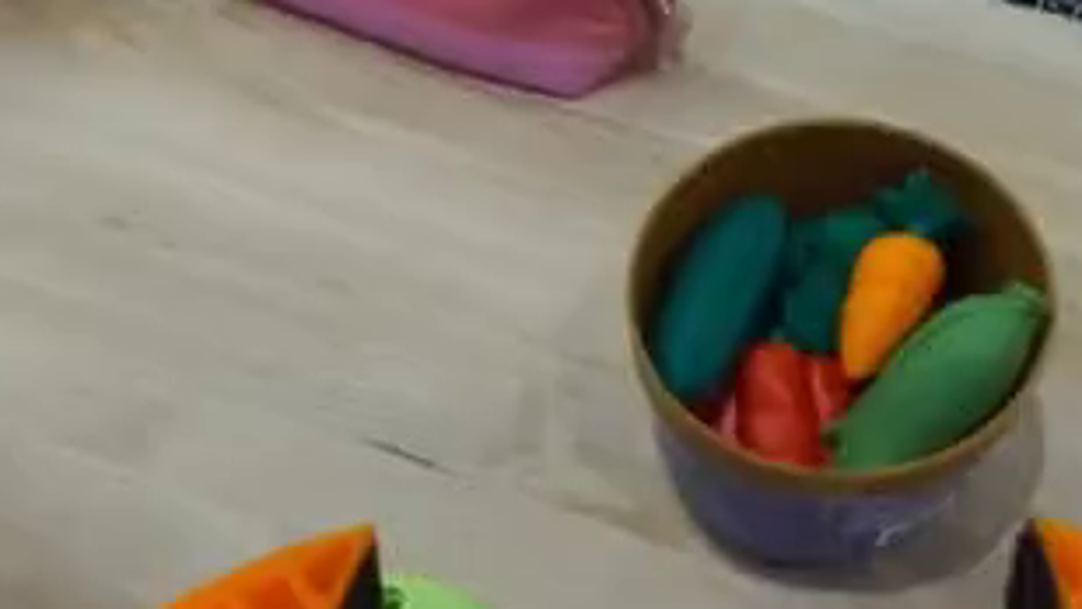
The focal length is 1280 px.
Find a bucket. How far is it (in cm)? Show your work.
Position in the image: (786, 516)
Endpoints: (784, 126), (908, 535)
Apparent size = sqrt((908 - 784)**2 + (535 - 126)**2) = 427 px
Actual size ~ 14.7 cm
Distance from the camera = focal length * actual size / apparent size = 1280 * 14.7 / 427 = 44.1 cm
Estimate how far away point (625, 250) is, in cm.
54.2
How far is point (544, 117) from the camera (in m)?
0.576
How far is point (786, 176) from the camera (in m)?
0.454
